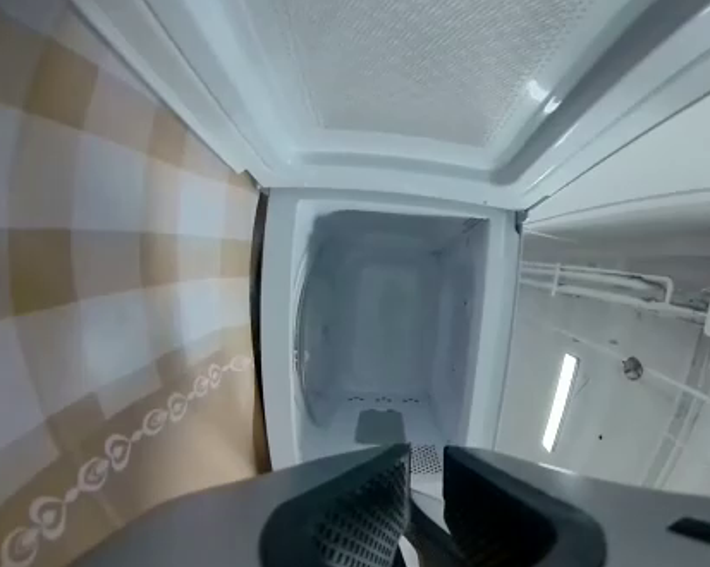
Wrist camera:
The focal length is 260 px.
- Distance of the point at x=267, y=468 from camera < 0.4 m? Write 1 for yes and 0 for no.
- 1
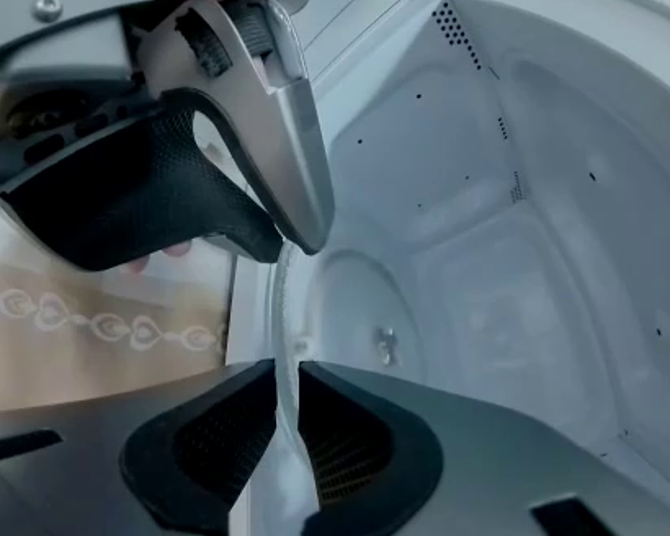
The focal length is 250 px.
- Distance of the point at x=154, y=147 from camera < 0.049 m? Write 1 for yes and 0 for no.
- 0
